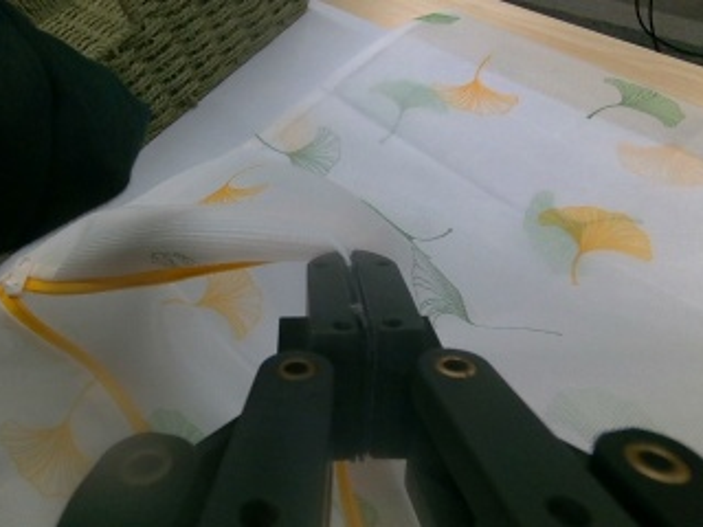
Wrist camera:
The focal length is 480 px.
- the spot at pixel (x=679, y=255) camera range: 26.1 cm
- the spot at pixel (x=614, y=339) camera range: 23.9 cm
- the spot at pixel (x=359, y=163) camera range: 30.6 cm
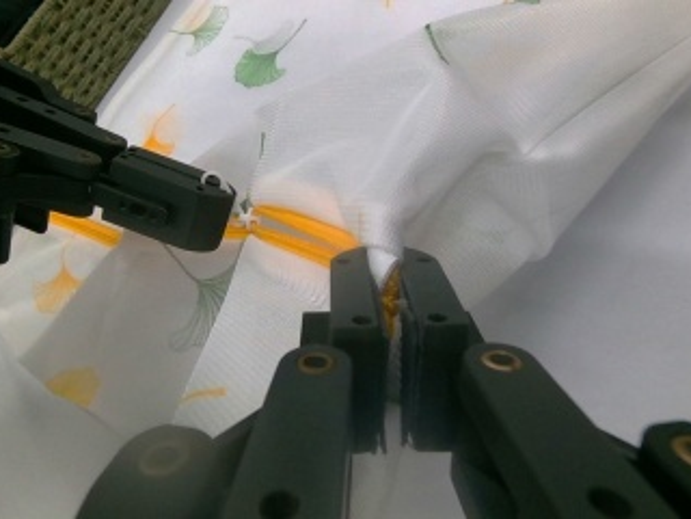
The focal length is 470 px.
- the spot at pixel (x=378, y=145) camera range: 13.7 cm
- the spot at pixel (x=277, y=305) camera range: 14.5 cm
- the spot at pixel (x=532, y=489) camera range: 5.0 cm
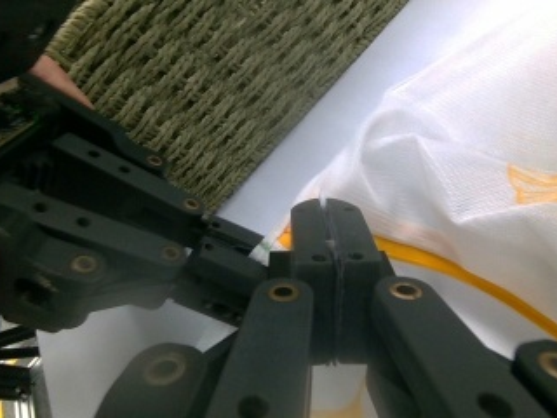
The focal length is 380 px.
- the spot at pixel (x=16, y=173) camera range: 11.6 cm
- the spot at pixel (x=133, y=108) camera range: 18.9 cm
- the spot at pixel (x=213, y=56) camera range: 19.8 cm
